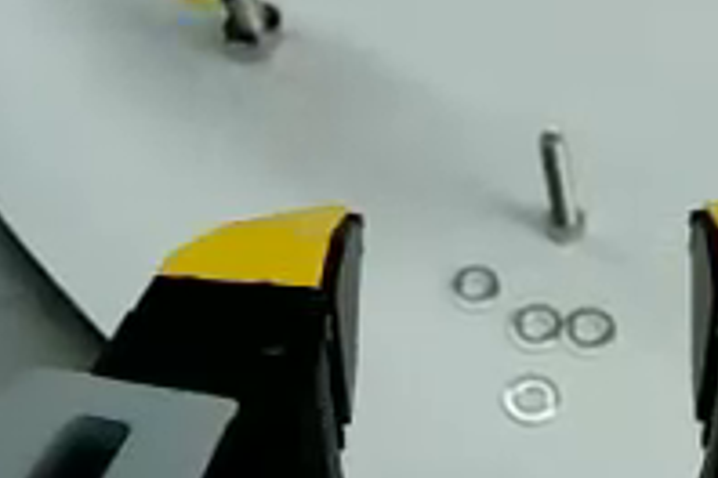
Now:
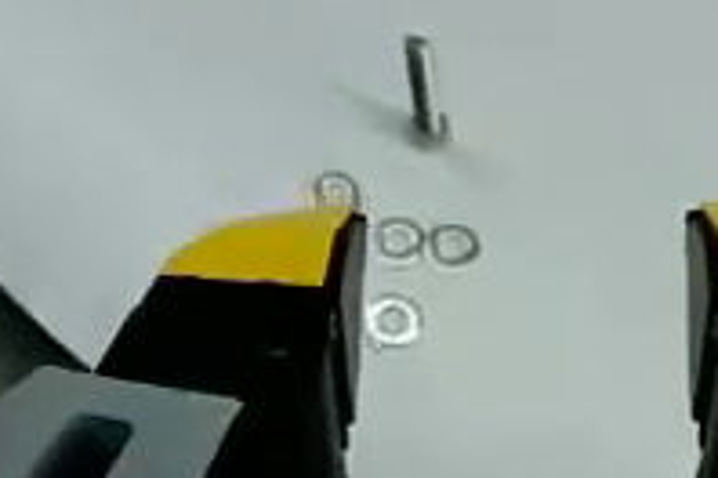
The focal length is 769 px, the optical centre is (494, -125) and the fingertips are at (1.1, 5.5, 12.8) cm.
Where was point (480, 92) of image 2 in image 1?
[613, 181]
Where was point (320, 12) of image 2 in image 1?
[458, 117]
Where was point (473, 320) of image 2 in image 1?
[607, 398]
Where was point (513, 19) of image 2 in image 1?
[637, 104]
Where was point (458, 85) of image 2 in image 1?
[591, 176]
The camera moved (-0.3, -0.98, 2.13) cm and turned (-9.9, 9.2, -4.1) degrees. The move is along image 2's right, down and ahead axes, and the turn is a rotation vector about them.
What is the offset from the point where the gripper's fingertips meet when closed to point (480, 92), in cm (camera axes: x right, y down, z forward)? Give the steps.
Match in image 1: (613, 181)
Lens distortion: too large to triangulate
Depth by eye: about 30.7 cm
Right of the camera: about -0.6 cm
Down from the camera: about 8.9 cm
From the fingertips = (right, down, depth) - fingertips = (-0.6, 8.9, 30.7) - (1.1, 5.5, 12.8) = (-1.7, 3.4, 17.9) cm
Between the fingers? no
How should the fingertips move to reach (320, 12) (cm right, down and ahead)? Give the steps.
Match in image 1: (458, 117)
Lens distortion: too large to triangulate
Depth by eye: about 33.6 cm
Right of the camera: about -7.8 cm
Down from the camera: about 6.2 cm
From the fingertips = (right, down, depth) - fingertips = (-7.8, 6.2, 33.6) - (1.1, 5.5, 12.8) = (-8.9, 0.7, 20.8) cm
Between the fingers? no
